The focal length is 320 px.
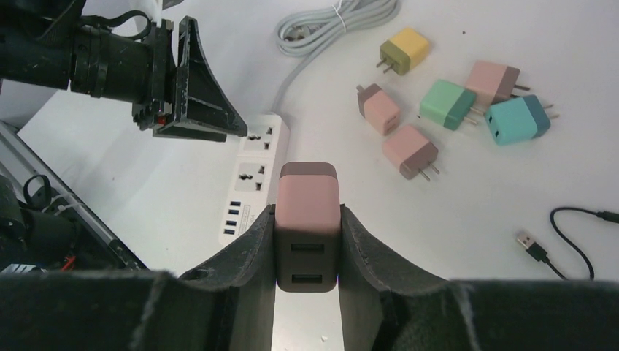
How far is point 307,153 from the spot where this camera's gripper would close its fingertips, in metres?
0.24

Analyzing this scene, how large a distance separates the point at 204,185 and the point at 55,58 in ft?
0.66

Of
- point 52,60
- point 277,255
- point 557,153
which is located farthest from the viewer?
point 557,153

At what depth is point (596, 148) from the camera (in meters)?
0.31

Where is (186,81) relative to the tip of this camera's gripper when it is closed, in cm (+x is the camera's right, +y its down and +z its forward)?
(-11.2, -10.2, 13.4)

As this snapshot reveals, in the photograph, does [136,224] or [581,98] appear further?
[136,224]

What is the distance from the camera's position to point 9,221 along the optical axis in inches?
12.31

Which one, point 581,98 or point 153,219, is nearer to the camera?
point 581,98

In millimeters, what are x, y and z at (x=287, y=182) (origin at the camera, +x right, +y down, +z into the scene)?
(-11, 3, 134)

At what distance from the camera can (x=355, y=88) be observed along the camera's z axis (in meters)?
0.40

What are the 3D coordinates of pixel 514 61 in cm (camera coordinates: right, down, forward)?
(23.6, -13.2, 36.3)

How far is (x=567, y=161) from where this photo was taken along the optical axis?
1.027 feet

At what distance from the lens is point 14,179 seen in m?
0.48

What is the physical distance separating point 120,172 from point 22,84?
12.05 inches

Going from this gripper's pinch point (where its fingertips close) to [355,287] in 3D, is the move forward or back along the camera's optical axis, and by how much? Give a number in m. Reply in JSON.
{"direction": "back", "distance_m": 0.071}

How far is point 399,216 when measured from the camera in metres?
0.33

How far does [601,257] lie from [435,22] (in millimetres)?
317

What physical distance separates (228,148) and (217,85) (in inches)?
4.37

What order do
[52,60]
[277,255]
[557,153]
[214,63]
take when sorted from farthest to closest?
1. [214,63]
2. [557,153]
3. [52,60]
4. [277,255]

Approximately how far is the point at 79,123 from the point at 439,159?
53.6 centimetres

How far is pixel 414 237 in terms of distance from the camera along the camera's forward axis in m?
0.32

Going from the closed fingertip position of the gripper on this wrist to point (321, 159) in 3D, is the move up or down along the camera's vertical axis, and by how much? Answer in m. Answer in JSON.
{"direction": "up", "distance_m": 0.037}

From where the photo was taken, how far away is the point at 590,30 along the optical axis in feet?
1.17

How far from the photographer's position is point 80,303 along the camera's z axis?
3.3 centimetres

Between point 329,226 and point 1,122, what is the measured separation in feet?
2.29

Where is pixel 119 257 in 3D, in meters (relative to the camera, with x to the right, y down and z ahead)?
(-0.241, 0.101, 0.389)

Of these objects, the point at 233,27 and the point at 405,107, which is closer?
the point at 405,107
